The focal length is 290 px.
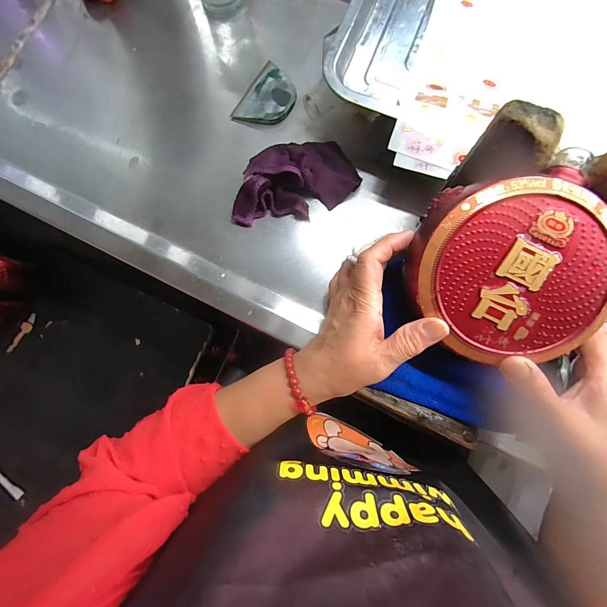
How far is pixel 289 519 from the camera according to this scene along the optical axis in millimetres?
183

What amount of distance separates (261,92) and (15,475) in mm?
814

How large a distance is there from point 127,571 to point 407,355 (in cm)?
21.5

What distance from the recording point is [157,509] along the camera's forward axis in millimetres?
199

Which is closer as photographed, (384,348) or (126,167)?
(384,348)

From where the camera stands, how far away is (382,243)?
223mm

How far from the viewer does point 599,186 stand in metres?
0.21

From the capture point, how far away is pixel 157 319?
22.63 inches

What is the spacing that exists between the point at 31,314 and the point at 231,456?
1.892ft

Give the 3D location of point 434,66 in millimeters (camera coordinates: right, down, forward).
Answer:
(135, -243, 300)

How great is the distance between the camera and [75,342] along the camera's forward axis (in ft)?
1.90

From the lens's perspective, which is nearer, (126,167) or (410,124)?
(410,124)

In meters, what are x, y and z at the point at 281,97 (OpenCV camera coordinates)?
(-0.027, -0.247, 0.351)

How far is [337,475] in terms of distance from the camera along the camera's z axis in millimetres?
216

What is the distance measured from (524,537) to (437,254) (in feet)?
0.83

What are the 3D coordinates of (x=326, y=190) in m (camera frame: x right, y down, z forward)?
(0.026, -0.128, 0.330)

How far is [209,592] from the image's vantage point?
0.14 meters

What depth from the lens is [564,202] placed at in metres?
0.19

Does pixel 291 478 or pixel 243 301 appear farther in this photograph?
pixel 243 301

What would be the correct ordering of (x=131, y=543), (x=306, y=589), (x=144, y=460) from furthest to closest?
(x=144, y=460), (x=131, y=543), (x=306, y=589)

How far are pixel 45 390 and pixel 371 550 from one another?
27.25 inches

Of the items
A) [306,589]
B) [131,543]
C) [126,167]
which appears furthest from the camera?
[126,167]

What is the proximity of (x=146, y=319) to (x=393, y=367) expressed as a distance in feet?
1.71
